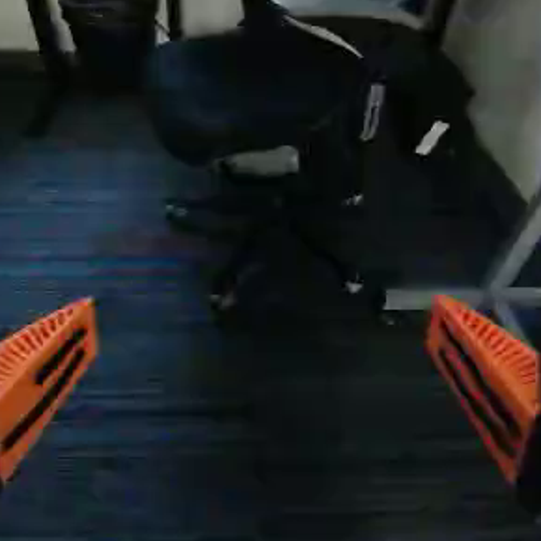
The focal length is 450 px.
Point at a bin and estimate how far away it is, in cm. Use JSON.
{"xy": [110, 25], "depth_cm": 173.8}
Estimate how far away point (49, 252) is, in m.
1.297
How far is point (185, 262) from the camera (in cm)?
129.2
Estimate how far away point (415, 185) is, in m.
1.587
